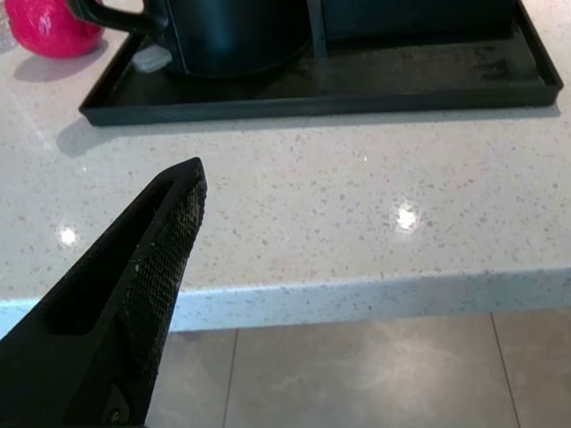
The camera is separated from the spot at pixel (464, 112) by 35.5 cm.
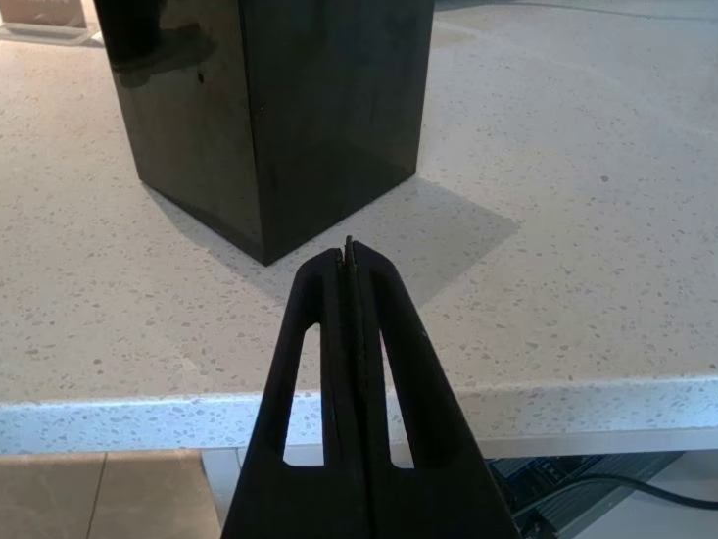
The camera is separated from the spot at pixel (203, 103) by 29.6 cm.
